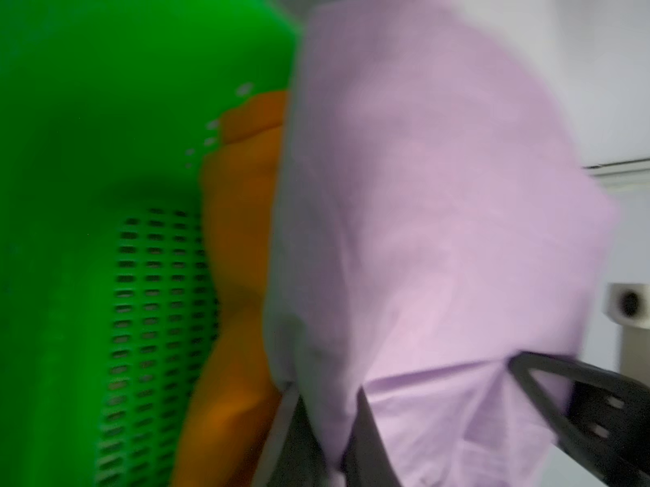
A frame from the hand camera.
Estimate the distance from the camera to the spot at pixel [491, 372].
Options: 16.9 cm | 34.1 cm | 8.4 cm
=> 16.9 cm
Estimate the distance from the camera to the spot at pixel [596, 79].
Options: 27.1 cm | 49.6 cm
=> 27.1 cm
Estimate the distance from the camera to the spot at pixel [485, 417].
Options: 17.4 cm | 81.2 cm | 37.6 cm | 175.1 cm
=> 17.4 cm
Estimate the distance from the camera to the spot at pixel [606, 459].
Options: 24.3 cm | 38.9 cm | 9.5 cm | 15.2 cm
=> 15.2 cm
